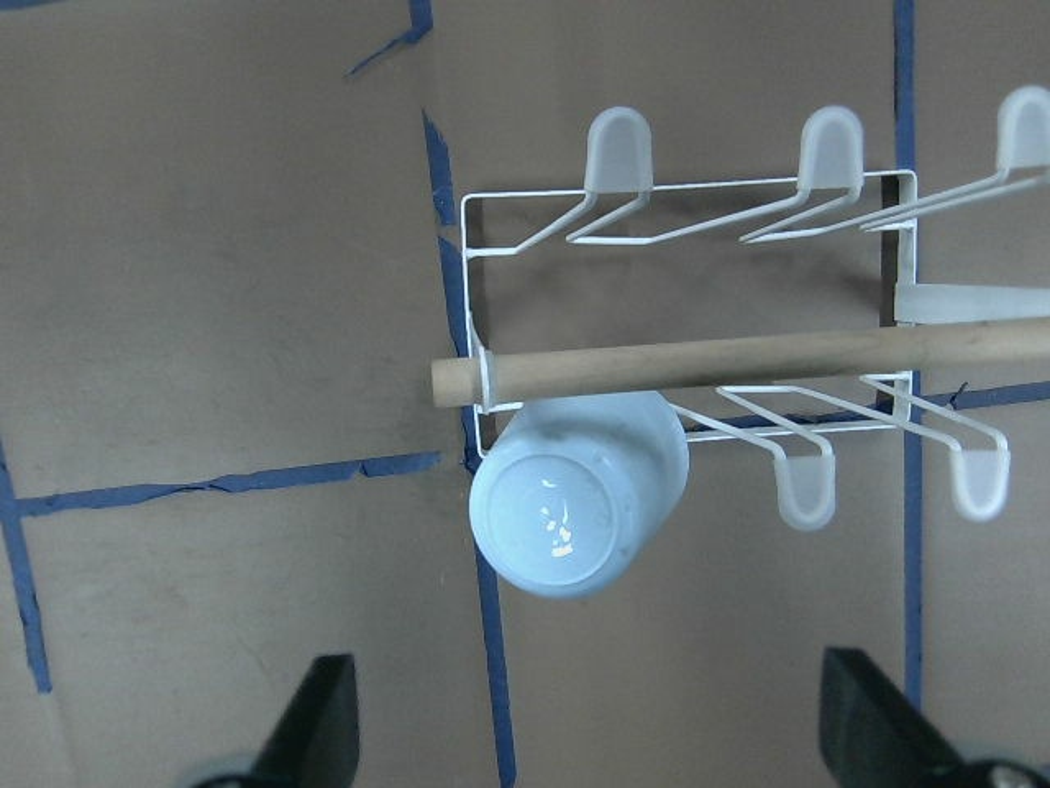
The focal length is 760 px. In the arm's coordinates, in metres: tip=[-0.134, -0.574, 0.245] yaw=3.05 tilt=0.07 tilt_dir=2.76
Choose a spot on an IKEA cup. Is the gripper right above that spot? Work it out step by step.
IKEA cup: pixel (581, 476)
Spot straight below the gripper: (556, 572)
Gap right in the image ≈ 0.007 m
Gap up in the image ≈ 0.028 m
Image right, in the arm's axes = (cos(yaw), sin(yaw)) = (cos(3.05), sin(3.05)) = (-0.996, 0.091)
Image up, in the arm's axes = (-sin(yaw), cos(yaw)) = (-0.091, -0.996)
Move = gap right × image right + gap up × image up = 0.007 × (-0.996, 0.091) + 0.028 × (-0.091, -0.996) = (-0.010, -0.027) m
Goal = tip + move = (-0.134, -0.574) + (-0.010, -0.027) = (-0.144, -0.601) m
Distance to move = √((-0.010)² + (-0.027)²) = 0.029 m
Lined up (within 0.02 m)? 0.029 ≥ 0.02, so no
